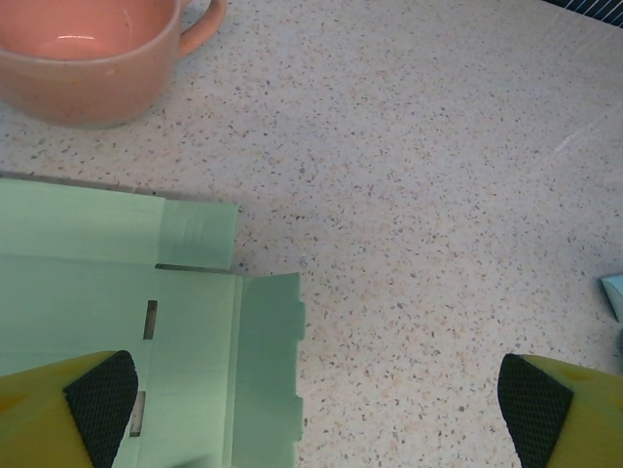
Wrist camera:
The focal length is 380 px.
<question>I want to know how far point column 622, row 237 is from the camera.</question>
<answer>~0.364 m</answer>
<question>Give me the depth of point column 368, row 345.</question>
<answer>~0.239 m</answer>
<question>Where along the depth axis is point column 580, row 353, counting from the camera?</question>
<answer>~0.289 m</answer>
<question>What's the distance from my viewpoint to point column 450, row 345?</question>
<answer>~0.257 m</answer>
